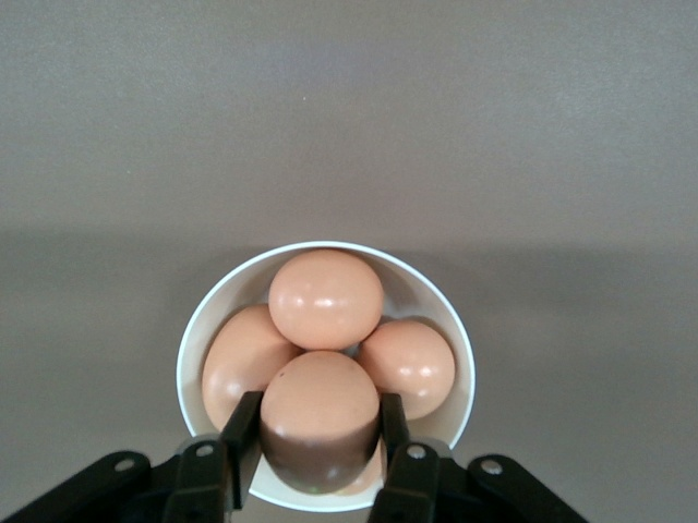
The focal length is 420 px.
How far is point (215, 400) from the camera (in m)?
0.162
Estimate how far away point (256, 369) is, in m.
0.161
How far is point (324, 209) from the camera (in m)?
0.195
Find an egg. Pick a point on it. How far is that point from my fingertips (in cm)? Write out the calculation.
Where the fingertips would meet: pixel (323, 416), depth ≈ 16.4 cm
Egg: pixel (325, 293), depth ≈ 15.1 cm
Forward = object depth - fingertip depth = 15.1 - 16.4 = -1.3 cm
Right of the fingertips ≈ 0.2 cm
Down from the fingertips ≈ -4.9 cm
Straight-line distance = sqrt(forward^2 + right^2 + down^2) = sqrt((-1.3)^2 + 0.2^2 + (-4.9)^2) = 5.1 cm
